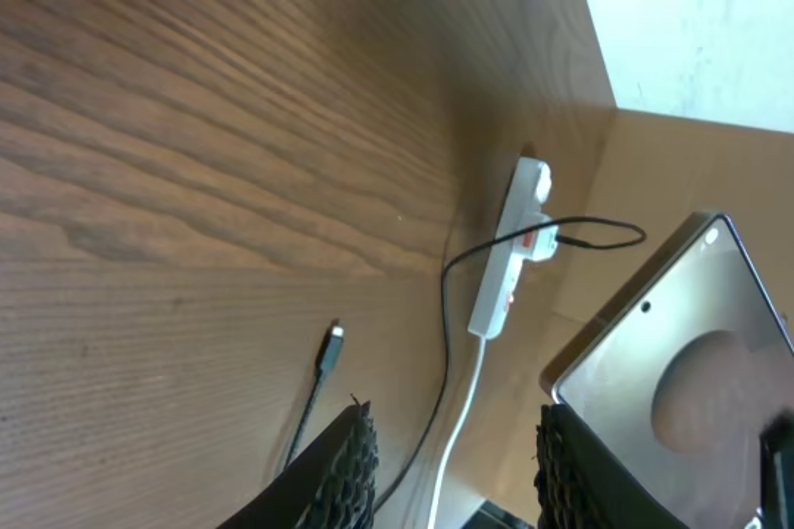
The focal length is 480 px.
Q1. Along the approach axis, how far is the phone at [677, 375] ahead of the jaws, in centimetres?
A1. Something like 4.8 cm.

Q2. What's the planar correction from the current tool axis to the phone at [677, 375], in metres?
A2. It's 0.073 m to the right and 0.025 m down in the gripper's frame.

